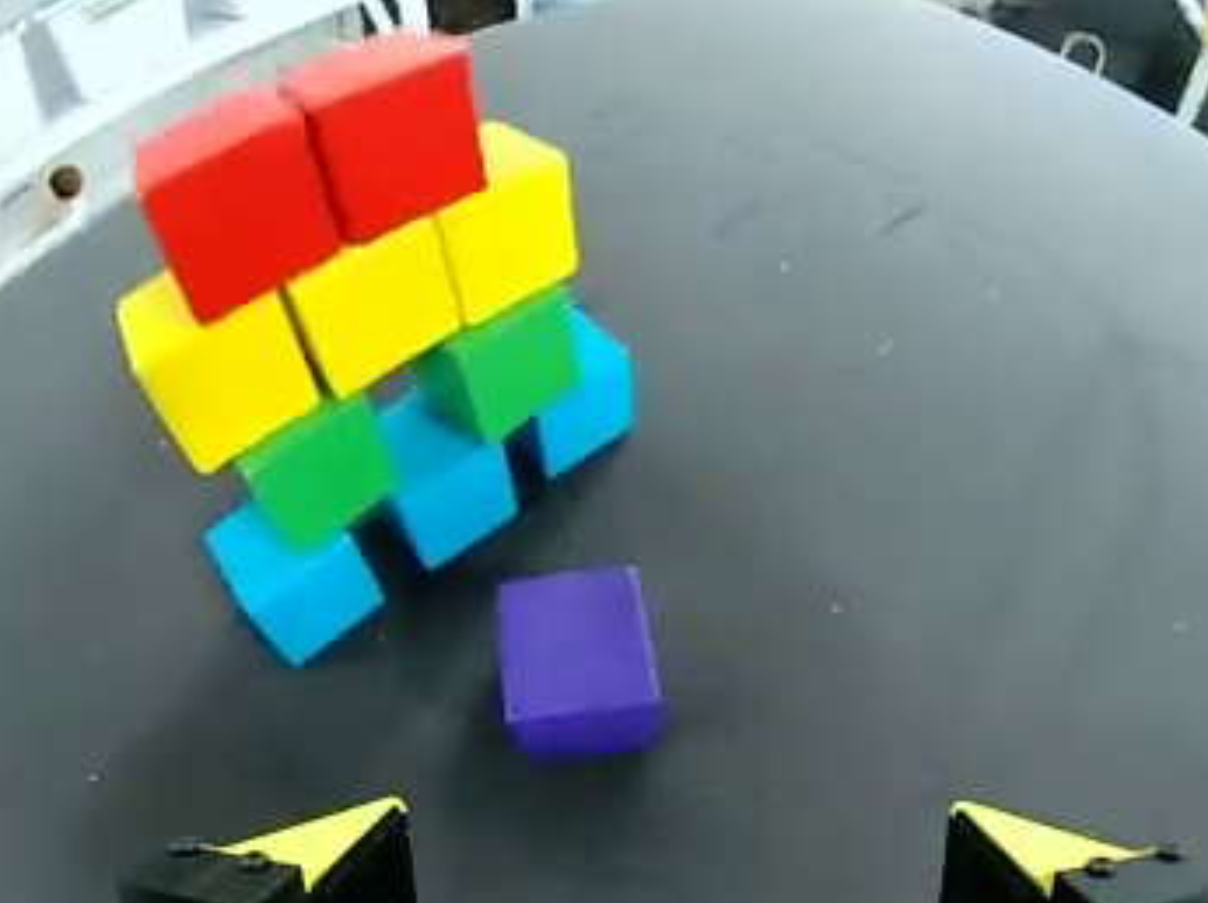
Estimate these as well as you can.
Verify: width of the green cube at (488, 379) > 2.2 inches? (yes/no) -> No.
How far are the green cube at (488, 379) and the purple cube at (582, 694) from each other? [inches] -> About 2.8 inches.
